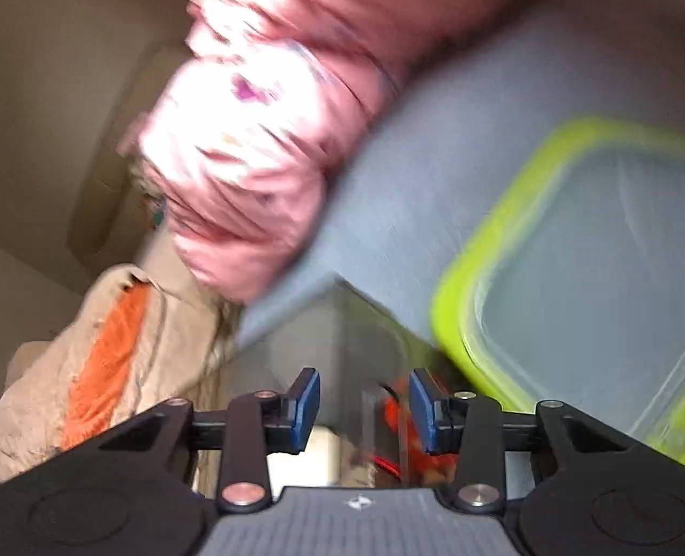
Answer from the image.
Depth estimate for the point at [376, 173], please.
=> 23.0 inches
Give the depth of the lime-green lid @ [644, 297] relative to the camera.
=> 7.3 inches
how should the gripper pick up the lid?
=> Grip it by the rim, gently
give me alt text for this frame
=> A gripper with blue-tipped fingers hovers over an open container, with a translucent lid and some pink fabric nearby.
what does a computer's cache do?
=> It keeps recently or often used data close by so it can be read faster.
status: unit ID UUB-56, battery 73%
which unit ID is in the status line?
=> The unit ID is UUB-56.
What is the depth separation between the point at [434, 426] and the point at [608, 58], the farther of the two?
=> 7.5 inches
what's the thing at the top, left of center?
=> A bundle of pink fabric
